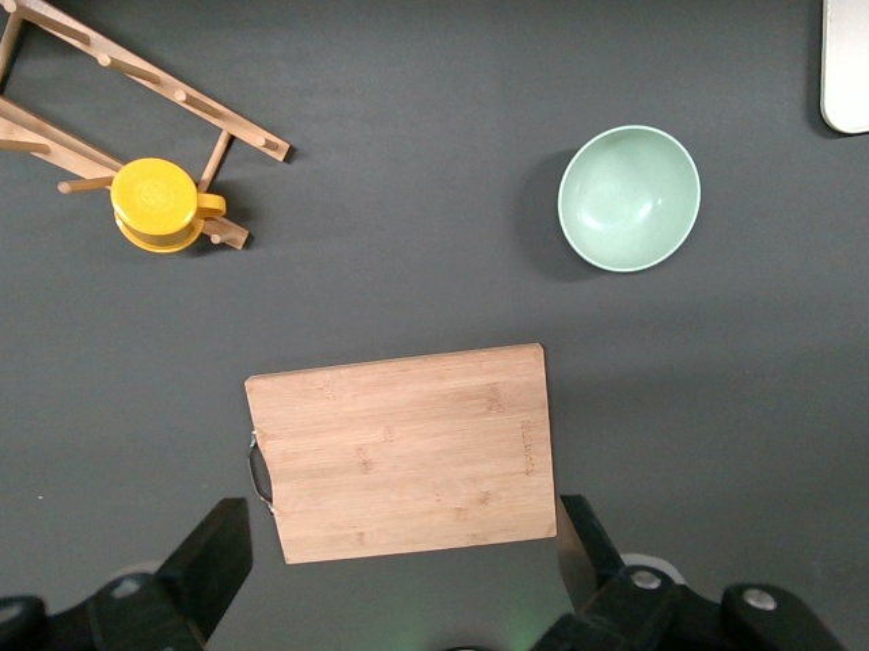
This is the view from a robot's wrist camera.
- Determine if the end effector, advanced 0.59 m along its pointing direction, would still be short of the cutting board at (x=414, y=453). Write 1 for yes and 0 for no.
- 0
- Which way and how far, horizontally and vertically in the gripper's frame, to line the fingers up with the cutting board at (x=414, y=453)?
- left 0.017 m and down 0.115 m
